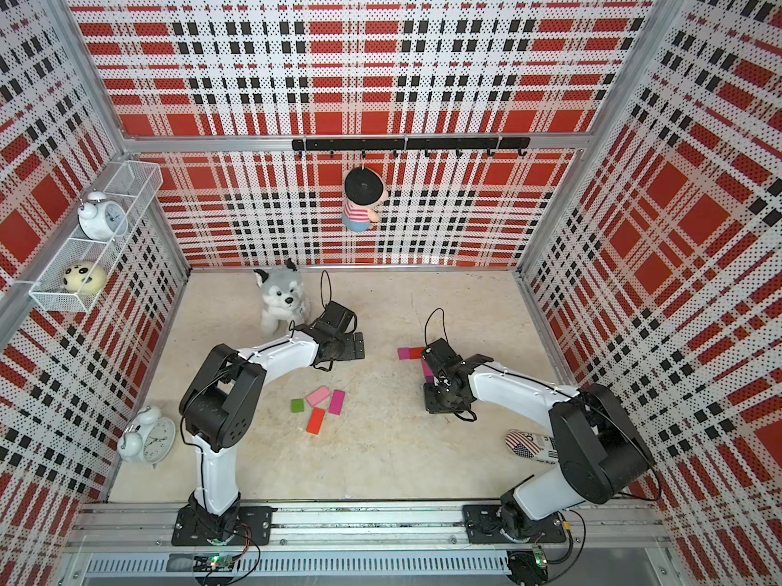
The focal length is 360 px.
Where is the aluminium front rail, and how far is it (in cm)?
(430, 544), 73.3 cm
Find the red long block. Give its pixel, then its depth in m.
(317, 416), 0.901 m
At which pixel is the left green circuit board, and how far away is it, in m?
(219, 561), 0.707 m
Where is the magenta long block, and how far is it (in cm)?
(337, 401), 93.4 cm
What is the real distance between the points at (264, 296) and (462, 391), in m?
0.541
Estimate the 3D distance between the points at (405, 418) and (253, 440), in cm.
38.1
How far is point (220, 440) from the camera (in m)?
0.503
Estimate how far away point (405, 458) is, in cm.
84.9
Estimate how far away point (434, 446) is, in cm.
86.6
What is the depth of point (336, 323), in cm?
77.3
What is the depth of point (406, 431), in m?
0.886
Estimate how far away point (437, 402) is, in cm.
82.2
